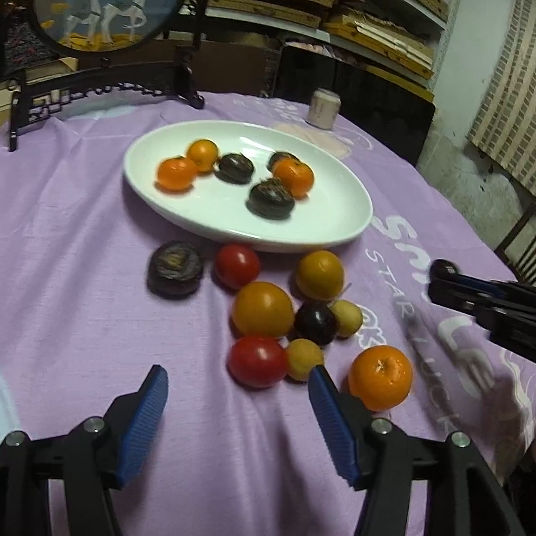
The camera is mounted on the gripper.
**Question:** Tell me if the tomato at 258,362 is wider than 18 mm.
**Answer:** yes

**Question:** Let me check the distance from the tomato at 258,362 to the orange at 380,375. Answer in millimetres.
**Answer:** 69 mm

